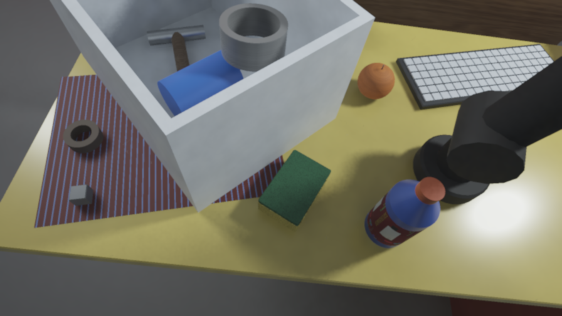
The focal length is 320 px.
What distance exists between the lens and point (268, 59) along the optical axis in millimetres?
461

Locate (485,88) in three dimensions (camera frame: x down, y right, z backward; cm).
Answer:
(-14.1, 41.3, -65.5)

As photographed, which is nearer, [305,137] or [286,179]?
[286,179]

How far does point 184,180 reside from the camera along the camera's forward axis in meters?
0.401

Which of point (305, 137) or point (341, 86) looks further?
point (305, 137)

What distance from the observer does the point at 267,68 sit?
14.13 inches

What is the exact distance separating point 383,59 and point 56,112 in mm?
638

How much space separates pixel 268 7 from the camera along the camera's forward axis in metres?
0.485

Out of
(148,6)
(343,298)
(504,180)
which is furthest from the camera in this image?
(343,298)

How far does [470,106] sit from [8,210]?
69.2 centimetres

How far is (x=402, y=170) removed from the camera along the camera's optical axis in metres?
0.566

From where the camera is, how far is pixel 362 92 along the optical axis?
618mm

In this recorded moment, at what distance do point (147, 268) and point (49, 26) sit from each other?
1.396m

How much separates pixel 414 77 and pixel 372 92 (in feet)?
0.395

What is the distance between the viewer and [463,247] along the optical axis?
50.8 cm

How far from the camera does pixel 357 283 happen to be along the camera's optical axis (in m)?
0.469

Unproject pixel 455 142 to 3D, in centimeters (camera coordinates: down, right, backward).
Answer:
(-2.2, 24.4, -45.4)

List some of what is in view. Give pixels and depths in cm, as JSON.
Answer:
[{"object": "mug", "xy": [197, 83], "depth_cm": 46.2}, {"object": "sponge", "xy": [293, 190], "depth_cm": 49.1}, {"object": "keyboard", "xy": [470, 73], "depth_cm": 67.6}]
